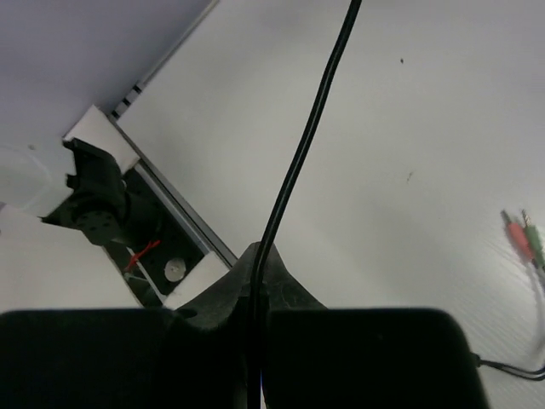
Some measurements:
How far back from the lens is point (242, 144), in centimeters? about 43.6 centimeters
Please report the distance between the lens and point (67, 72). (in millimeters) about 532 millimeters
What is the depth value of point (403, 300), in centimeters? about 30.3 centimeters
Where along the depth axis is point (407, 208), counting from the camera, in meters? about 0.328 meters
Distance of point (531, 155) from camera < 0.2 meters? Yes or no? no
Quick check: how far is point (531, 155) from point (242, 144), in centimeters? about 30.7 centimeters
